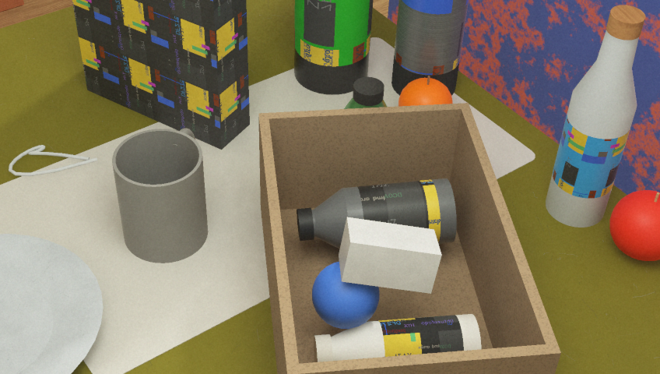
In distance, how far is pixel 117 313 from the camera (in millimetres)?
879

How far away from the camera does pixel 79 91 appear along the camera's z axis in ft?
3.68

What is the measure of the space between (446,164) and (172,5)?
31.3cm

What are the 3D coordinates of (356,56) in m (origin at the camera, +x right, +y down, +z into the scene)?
(0.030, -0.148, 1.106)

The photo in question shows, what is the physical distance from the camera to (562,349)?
0.87 m

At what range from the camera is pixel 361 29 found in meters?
1.09

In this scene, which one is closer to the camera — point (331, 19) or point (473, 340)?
point (473, 340)

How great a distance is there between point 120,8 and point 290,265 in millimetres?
325

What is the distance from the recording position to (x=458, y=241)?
0.96 metres

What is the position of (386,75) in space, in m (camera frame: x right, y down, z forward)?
(0.067, -0.133, 1.164)

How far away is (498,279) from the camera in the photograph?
82.9 cm

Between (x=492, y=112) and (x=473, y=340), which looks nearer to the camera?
(x=473, y=340)

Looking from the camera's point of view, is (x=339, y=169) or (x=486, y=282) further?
(x=339, y=169)

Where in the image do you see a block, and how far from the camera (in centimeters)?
(389, 255), 77.3 centimeters

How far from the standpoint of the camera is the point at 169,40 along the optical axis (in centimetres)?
99.4

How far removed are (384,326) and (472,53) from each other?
0.78 meters

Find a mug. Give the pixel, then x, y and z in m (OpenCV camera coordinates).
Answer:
[161,208], at (-0.152, 0.019, 0.879)

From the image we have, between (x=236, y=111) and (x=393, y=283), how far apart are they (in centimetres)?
34.2

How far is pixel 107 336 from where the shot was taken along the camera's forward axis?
85.9 centimetres
